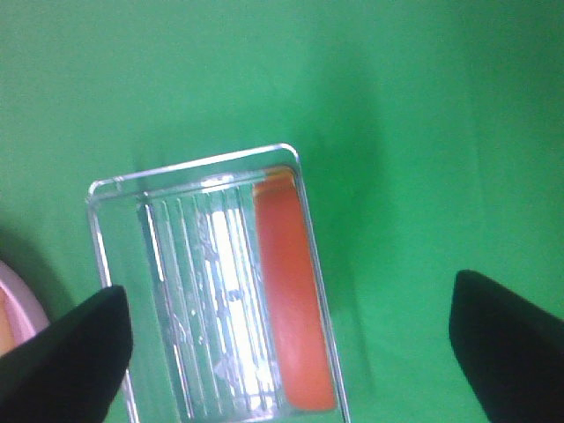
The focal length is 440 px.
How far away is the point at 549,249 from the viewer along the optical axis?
0.286m

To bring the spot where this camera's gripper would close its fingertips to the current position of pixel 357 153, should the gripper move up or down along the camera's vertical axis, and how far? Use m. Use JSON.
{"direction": "up", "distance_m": 0.060}

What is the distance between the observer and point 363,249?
303 mm

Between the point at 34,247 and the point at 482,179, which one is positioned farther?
the point at 34,247

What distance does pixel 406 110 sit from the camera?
291mm

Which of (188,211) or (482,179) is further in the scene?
(188,211)

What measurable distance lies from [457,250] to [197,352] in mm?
196

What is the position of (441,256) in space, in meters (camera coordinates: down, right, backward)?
(0.040, 0.106, -0.296)

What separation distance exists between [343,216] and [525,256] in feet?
0.392

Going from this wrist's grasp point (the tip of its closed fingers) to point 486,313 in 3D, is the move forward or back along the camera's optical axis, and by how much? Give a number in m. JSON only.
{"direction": "back", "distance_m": 0.019}

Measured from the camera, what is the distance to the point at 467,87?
0.285 metres

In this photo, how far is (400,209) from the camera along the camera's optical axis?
0.297 m

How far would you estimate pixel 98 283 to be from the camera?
0.330m

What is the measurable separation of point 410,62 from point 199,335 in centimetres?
23.9

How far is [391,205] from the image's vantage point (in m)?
0.298

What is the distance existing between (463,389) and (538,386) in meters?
0.250

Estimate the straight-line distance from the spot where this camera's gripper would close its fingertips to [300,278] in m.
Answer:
0.061

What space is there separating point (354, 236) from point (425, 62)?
0.123 m

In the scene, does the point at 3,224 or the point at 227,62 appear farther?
the point at 3,224

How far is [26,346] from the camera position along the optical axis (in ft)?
0.288

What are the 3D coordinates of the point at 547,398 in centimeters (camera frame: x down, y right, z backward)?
(3.7, 4.8, -8.1)

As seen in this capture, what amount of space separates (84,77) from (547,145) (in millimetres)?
316

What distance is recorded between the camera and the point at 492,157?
0.286 m

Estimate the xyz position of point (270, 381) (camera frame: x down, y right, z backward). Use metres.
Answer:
(0.131, -0.009, -0.314)

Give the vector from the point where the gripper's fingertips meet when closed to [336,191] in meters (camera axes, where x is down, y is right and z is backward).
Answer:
(-0.034, 0.037, -0.181)
